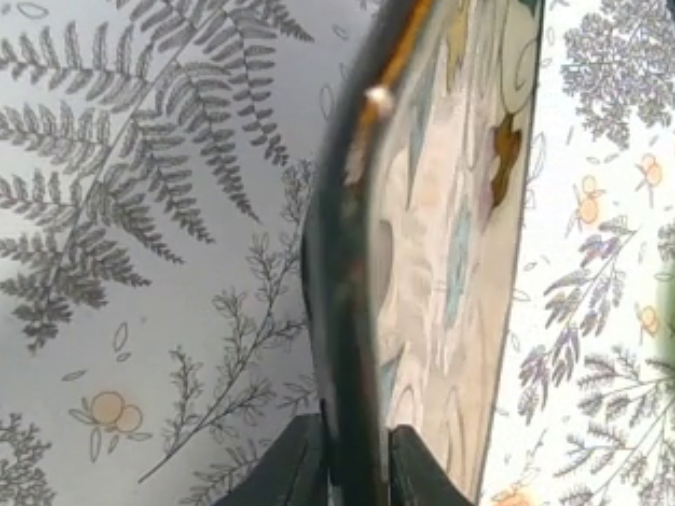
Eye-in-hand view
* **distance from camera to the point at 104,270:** 26 cm
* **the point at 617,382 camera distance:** 37 cm
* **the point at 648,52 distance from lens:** 39 cm
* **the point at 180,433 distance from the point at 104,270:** 6 cm
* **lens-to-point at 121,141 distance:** 26 cm
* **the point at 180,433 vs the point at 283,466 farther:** The point at 180,433
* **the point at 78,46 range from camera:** 26 cm
